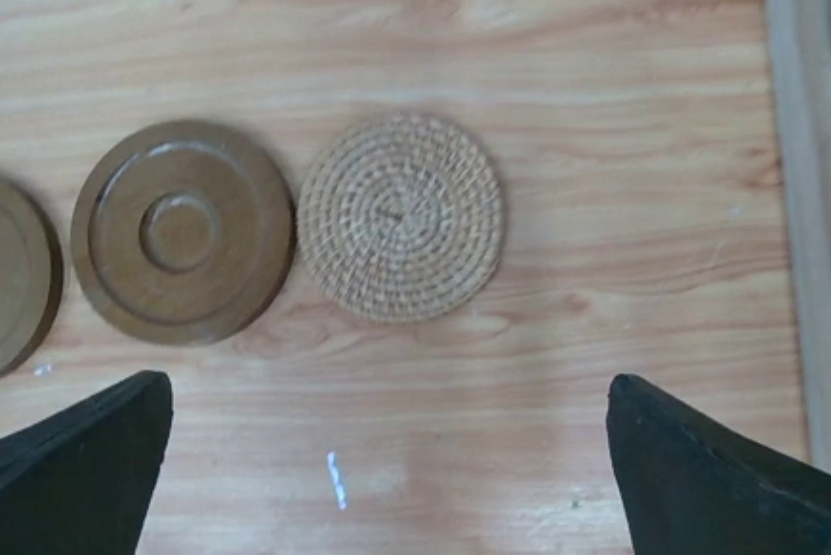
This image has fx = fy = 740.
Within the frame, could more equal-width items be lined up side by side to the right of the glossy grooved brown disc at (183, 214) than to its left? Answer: yes
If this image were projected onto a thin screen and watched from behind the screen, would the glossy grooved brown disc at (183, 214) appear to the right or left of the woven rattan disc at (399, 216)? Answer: right
